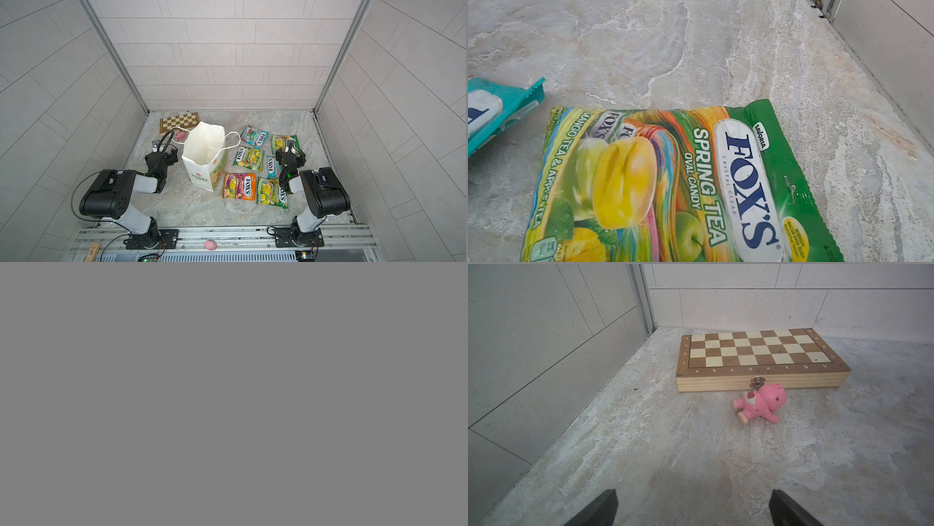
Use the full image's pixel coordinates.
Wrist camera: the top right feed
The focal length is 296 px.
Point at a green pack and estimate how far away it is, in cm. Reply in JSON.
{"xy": [675, 208], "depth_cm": 16.2}
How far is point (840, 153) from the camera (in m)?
0.253
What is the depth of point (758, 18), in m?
0.381
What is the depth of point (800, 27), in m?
0.385
